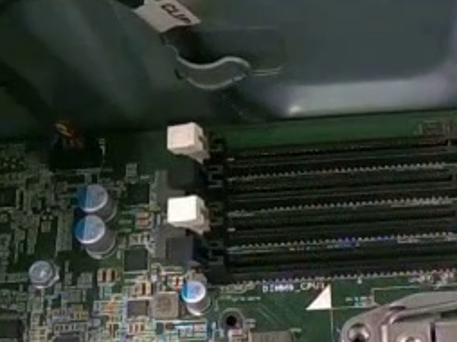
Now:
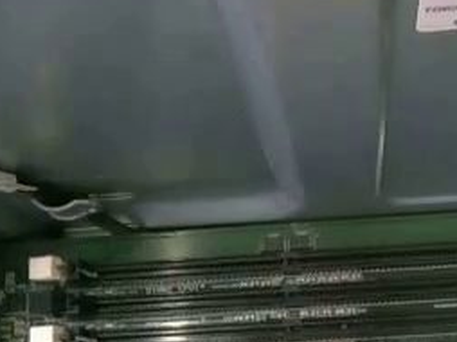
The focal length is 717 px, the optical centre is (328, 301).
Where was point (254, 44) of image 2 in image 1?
out of view
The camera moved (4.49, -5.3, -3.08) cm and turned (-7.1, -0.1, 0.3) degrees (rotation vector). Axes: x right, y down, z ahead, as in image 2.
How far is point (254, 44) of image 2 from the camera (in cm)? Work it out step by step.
Match in image 1: out of view, so can't triangulate
Depth ~ 12.2 cm
